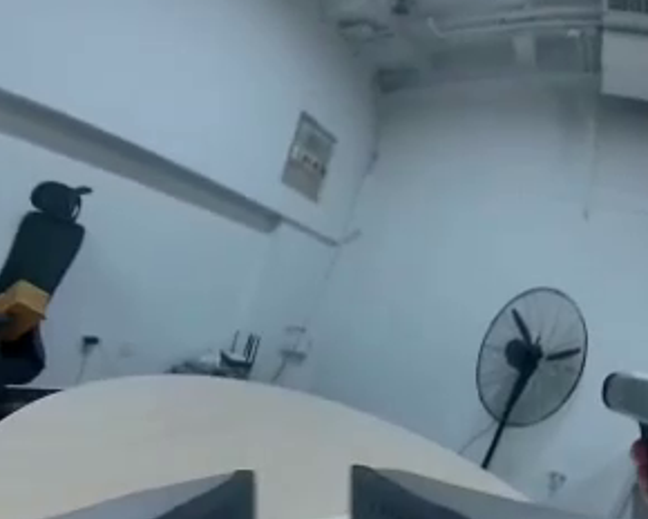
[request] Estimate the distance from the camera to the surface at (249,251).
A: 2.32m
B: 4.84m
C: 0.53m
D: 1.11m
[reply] A
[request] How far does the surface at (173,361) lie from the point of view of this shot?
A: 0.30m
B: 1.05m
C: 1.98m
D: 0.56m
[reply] C
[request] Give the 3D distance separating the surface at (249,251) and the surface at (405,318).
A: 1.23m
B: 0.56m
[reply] A
